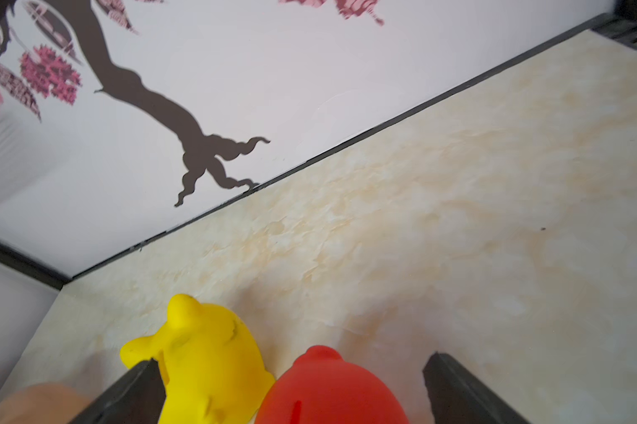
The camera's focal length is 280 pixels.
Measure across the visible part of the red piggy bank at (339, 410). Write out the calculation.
Actual span ≈ 8.4 cm
Opposite edges: (259, 410), (403, 410)
Span in the image = 403 - 259 = 144 px
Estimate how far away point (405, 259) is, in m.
0.289
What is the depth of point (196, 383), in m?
0.218
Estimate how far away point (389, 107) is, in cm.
45.7
